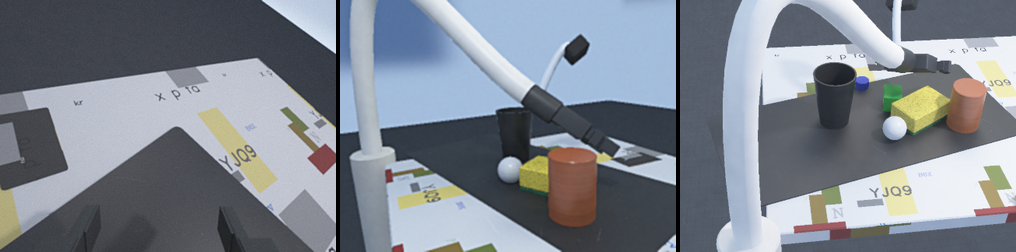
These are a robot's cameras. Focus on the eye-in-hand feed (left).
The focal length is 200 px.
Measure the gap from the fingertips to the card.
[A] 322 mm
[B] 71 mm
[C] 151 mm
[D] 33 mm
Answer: C
